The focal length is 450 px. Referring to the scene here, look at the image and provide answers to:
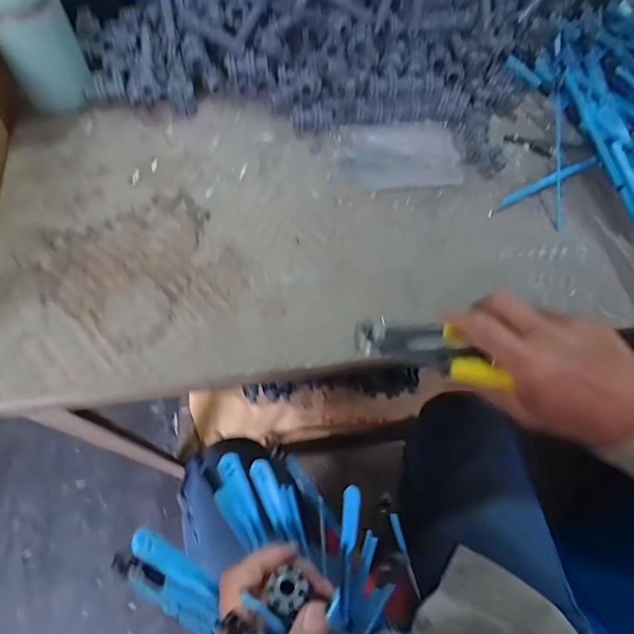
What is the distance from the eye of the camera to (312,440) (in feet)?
3.360

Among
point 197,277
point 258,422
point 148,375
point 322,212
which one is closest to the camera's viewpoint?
point 148,375

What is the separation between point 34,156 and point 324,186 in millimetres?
269

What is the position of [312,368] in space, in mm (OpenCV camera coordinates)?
(-4, 39, 342)

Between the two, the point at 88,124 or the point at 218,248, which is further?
the point at 88,124

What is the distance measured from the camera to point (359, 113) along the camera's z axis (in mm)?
440

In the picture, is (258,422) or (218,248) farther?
(258,422)

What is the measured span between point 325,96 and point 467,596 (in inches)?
20.33

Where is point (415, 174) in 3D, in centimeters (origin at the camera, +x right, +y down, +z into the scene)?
(9.4, -13.6, 42.9)

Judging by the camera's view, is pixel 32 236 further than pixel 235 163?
No

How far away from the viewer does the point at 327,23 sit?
17.14 inches

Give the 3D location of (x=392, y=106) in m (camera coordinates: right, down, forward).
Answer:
(0.074, -0.207, 0.439)

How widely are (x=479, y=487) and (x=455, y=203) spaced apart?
1.145 feet

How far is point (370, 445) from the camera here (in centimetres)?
97.5

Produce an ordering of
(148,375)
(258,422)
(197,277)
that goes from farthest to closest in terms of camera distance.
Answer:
(258,422)
(197,277)
(148,375)

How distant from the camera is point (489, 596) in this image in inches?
17.49

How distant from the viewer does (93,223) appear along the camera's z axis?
0.386 meters

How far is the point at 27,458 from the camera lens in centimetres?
97.8

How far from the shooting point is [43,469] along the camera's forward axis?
0.977m

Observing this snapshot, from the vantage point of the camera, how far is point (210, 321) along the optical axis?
35.5 centimetres

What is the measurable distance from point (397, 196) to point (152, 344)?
25.5 centimetres

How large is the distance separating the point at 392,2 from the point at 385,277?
0.281 metres

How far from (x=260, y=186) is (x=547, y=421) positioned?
0.988ft
